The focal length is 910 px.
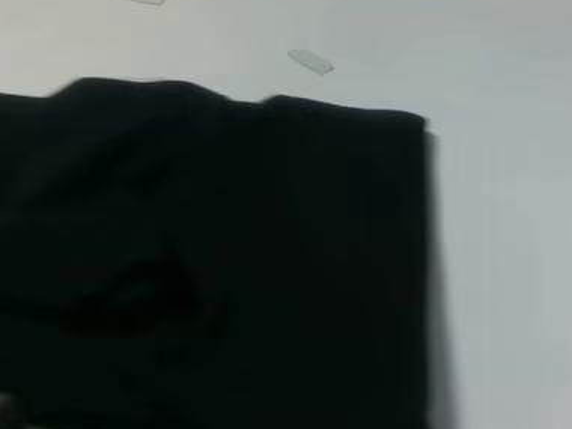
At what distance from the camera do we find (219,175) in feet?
1.599

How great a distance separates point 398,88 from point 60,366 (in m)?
0.278

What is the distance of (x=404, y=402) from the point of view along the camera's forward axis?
0.382 meters

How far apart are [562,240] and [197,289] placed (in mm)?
192

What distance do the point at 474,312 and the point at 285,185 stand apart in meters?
0.123

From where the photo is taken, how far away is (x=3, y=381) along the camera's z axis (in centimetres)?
39.3

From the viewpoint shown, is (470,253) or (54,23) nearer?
(470,253)

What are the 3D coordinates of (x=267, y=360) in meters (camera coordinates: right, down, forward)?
(-0.008, 0.064, 0.405)

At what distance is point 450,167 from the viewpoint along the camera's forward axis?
0.513 meters

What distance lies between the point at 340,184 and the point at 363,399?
143 mm

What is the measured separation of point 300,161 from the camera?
1.648 ft

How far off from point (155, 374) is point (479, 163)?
228mm

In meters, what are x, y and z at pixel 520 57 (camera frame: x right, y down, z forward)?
(0.152, -0.102, 0.589)

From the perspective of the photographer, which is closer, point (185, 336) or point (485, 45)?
point (185, 336)

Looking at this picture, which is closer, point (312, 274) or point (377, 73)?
point (312, 274)

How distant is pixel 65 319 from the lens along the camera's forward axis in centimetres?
41.0

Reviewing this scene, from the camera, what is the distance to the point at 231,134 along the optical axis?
516 millimetres

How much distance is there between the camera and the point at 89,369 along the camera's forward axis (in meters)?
0.393

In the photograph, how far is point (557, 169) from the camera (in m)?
0.512

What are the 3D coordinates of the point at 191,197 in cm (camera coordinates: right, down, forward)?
(-4.7, -0.8, 46.1)

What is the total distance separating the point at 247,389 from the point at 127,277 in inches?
3.08
